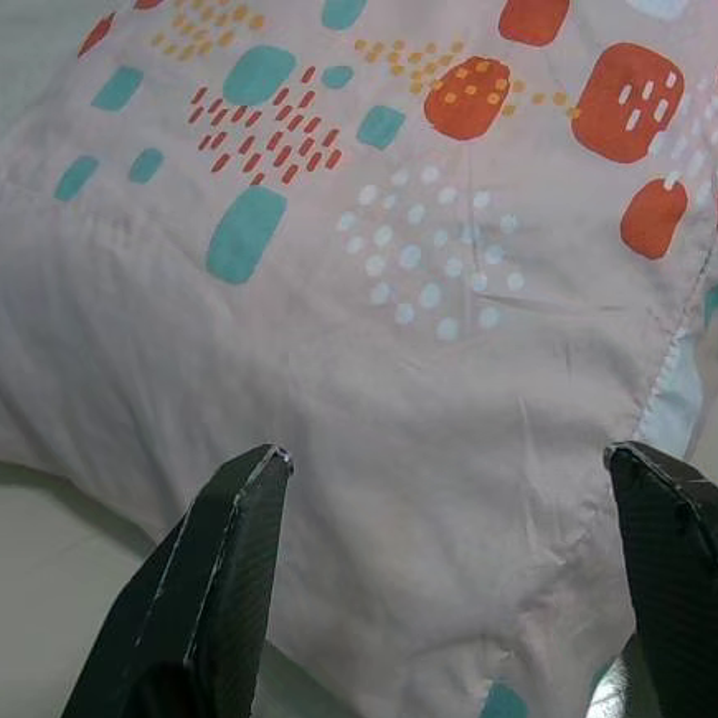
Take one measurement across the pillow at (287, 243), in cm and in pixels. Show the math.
Real size ≈ 30.9 cm
Opposite edges: (15, 127), (698, 419)
Size in the image = √((698 - 15)² + (419 - 127)²) = 743 px
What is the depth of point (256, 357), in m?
0.229
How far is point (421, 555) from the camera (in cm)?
21.6
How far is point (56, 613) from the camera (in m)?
0.307
